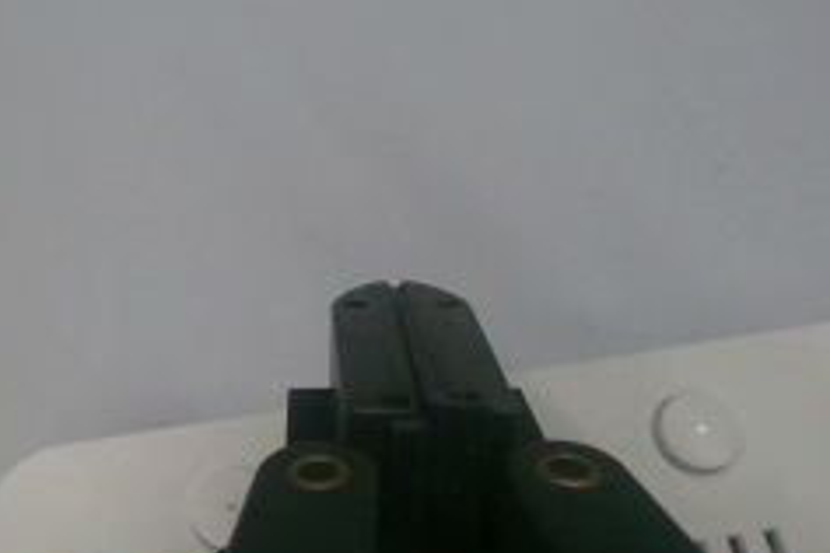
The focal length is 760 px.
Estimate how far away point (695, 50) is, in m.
0.21
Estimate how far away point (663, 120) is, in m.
0.20
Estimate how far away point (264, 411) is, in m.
0.17
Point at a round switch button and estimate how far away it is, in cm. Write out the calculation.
Location: (702, 435)
Opposite edges: (676, 394), (713, 469)
Apparent size = sqrt((713 - 676)^2 + (469 - 394)^2) = 84 px
Actual size ≈ 1.4 cm
Depth = focal length * actual size / apparent size = 760 * 1.4 / 84 = 12.7 cm
